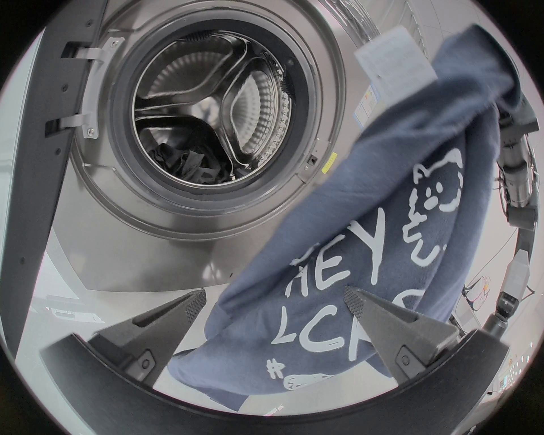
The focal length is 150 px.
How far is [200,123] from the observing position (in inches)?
14.84

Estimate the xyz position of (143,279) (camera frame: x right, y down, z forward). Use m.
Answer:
(-0.319, 0.153, 0.275)

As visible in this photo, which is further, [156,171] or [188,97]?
[188,97]

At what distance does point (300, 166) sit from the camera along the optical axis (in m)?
0.307

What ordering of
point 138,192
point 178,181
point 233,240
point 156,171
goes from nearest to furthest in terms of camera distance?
point 138,192 → point 156,171 → point 178,181 → point 233,240

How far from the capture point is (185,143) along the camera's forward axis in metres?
0.398

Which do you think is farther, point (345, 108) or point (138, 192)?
point (345, 108)

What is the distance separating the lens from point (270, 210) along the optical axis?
1.143 feet

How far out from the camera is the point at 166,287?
33.5 centimetres

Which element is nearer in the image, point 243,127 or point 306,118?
point 306,118

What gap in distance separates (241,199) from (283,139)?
0.167m

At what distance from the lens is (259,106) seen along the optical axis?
43.7 cm

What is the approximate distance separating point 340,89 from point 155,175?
1.276 ft

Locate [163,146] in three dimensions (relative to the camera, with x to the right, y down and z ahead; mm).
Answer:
(-290, -189, 314)

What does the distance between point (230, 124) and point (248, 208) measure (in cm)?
32.1

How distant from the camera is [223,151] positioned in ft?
1.561

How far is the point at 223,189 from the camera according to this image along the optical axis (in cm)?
31.6

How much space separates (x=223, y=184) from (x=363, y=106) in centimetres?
38.6

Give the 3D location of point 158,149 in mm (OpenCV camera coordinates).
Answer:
(-304, -185, 313)

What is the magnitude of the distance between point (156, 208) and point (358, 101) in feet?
1.518

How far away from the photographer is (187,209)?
0.240 m

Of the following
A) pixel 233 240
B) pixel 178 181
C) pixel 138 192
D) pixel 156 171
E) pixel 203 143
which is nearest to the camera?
pixel 138 192

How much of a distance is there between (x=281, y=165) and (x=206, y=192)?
171 millimetres
